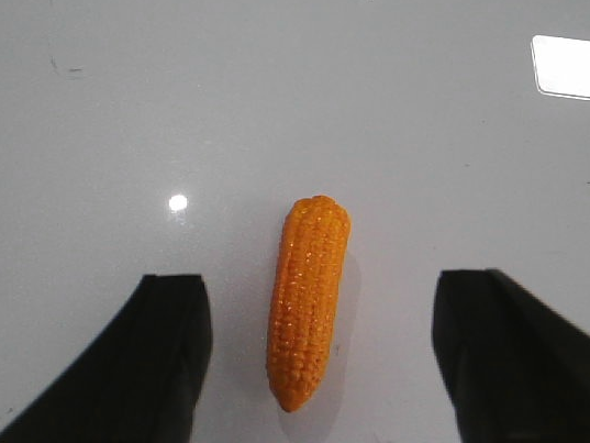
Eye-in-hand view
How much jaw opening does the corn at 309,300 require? Around 4.2 centimetres
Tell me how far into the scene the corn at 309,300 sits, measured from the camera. Around 33.2 centimetres
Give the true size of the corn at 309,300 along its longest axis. Around 13.8 centimetres
